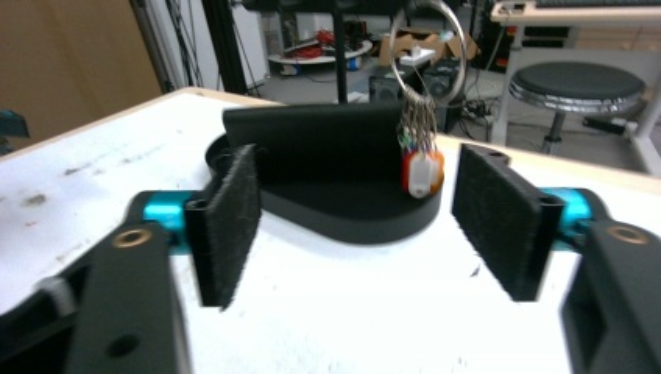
Say which is nearer to the lens: the point at column 156, row 218 or the point at column 225, row 89.
the point at column 156, row 218

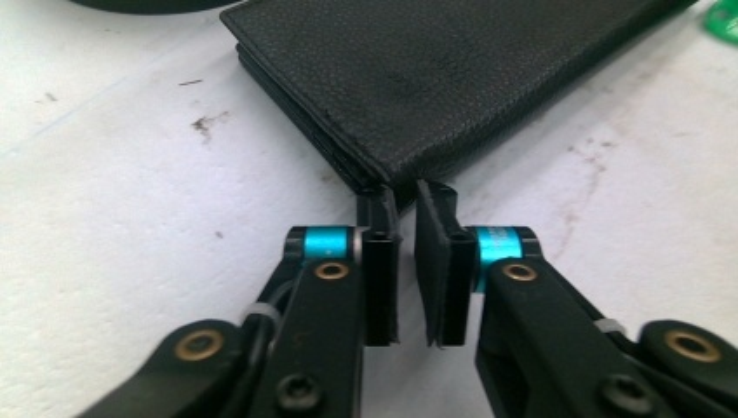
Say which is nearer to the lens: the point at column 46, row 389 or the point at column 152, row 202.
the point at column 46, row 389

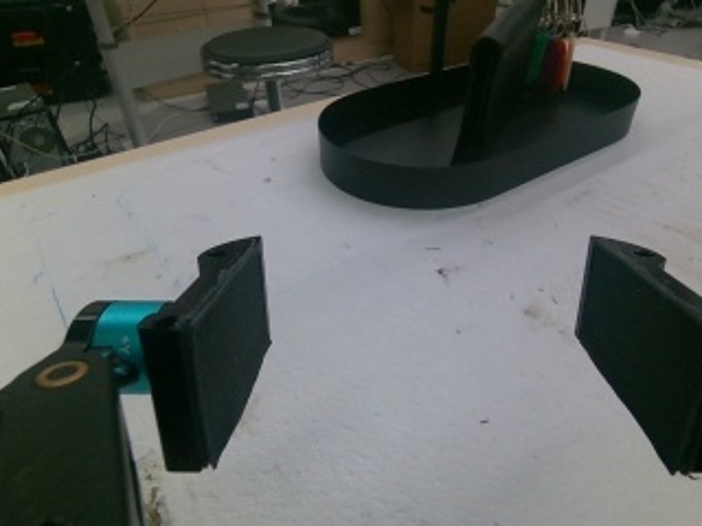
Say which is nearer to the lens: the point at column 130, row 340 or the point at column 510, row 196.
the point at column 130, row 340

